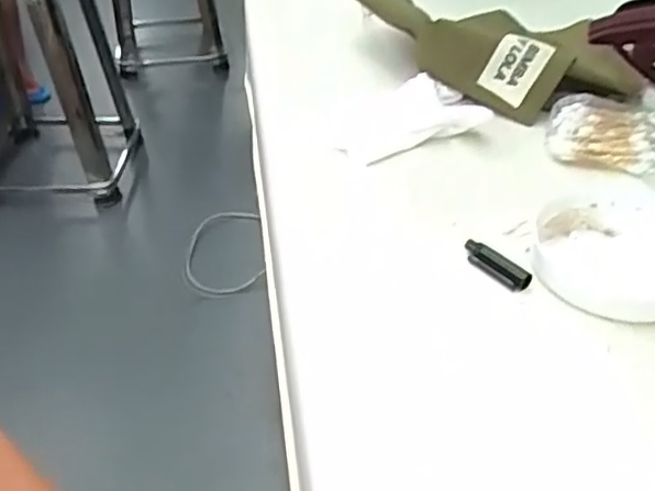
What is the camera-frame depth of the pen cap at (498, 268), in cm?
43.5
